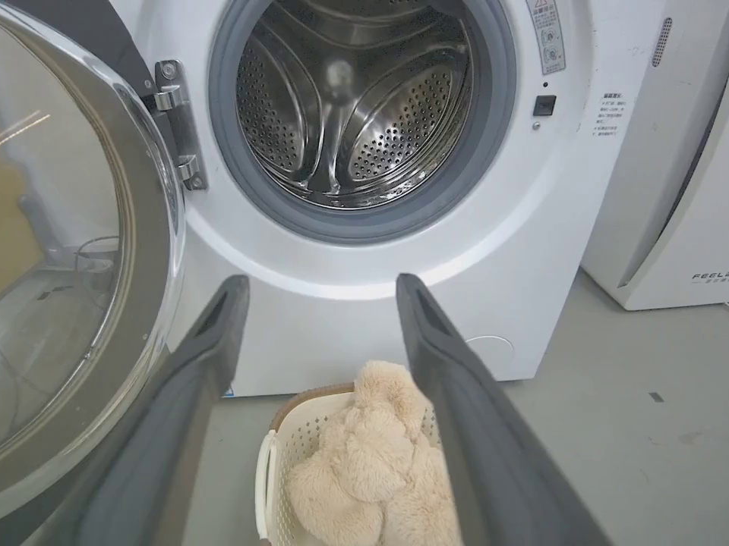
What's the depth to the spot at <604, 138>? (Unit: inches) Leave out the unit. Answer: 17.0
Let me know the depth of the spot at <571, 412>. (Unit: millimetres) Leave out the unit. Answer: 650
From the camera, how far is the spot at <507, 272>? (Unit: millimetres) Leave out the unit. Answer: 527
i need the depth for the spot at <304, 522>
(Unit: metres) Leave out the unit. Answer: 0.409
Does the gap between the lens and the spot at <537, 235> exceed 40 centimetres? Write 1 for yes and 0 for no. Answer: 1
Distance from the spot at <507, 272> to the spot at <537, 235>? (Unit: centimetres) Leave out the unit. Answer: 6.3
